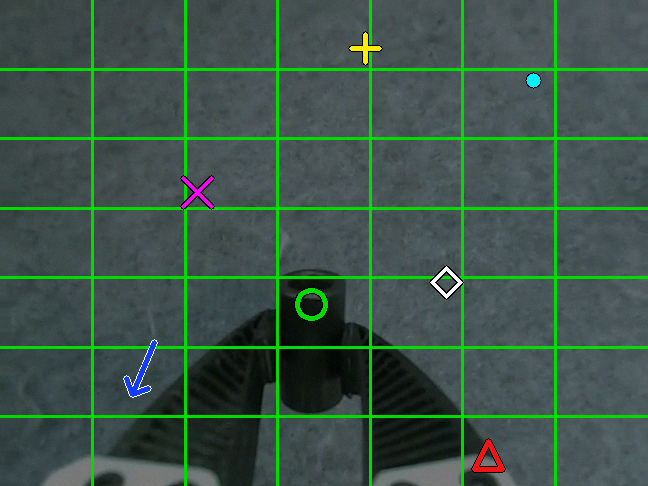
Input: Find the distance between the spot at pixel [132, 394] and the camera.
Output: 172 millimeters
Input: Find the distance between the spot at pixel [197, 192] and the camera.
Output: 188 millimeters
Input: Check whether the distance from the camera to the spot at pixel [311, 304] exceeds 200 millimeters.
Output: No
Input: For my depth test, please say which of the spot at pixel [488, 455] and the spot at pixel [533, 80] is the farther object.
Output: The spot at pixel [533, 80]
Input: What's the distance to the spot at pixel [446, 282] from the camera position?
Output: 175 millimeters
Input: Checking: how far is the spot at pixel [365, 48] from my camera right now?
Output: 198 millimeters
